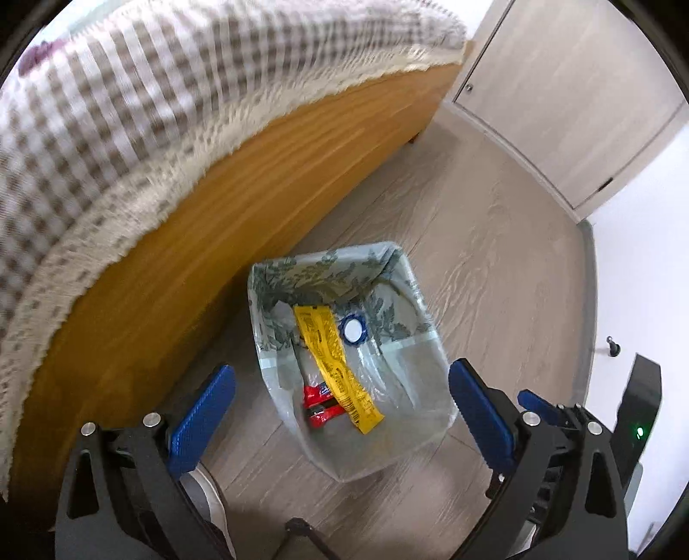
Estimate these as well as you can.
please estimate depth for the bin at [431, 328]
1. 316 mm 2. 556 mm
1
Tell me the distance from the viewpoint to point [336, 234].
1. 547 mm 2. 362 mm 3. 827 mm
1
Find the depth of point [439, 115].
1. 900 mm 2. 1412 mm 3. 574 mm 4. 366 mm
1
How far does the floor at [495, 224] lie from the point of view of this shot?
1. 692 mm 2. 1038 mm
1
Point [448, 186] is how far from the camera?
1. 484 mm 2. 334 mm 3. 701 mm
3
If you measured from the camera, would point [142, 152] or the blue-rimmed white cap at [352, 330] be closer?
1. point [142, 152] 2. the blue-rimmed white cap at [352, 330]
1
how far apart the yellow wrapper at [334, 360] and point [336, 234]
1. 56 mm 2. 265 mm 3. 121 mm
2
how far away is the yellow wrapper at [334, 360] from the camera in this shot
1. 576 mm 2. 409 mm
2
